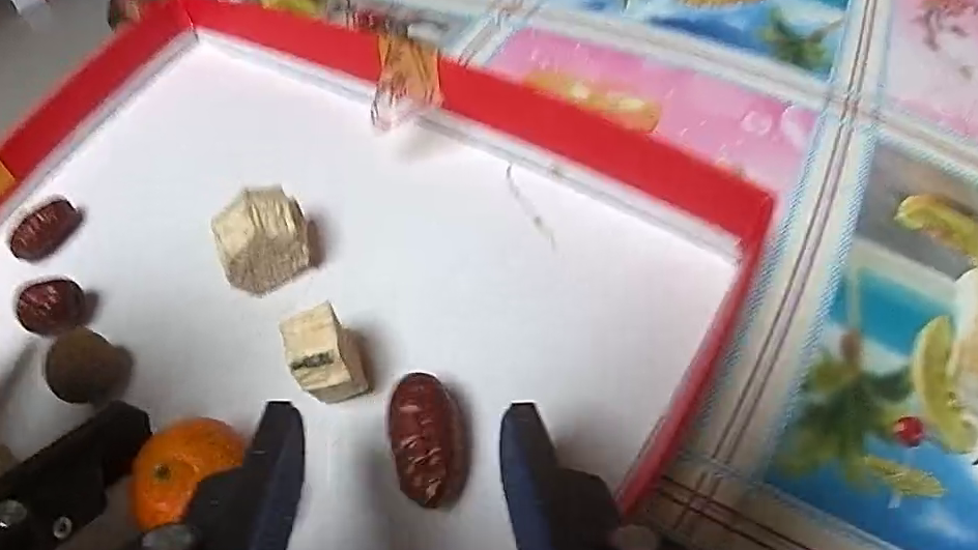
Query: If I tell a helper to swap the orange at (192, 449) with the wrinkled reddish date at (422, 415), in which direction would they carry the wrinkled reddish date across the image, right or left?
Result: left
Query: In pixel coordinates, is x of the brown ball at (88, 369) minus x of the wrinkled reddish date positive or negative?
Result: negative
Query: If this photo were printed and then turned round through a half circle, which side would the brown ball be on, left or right?
Result: right
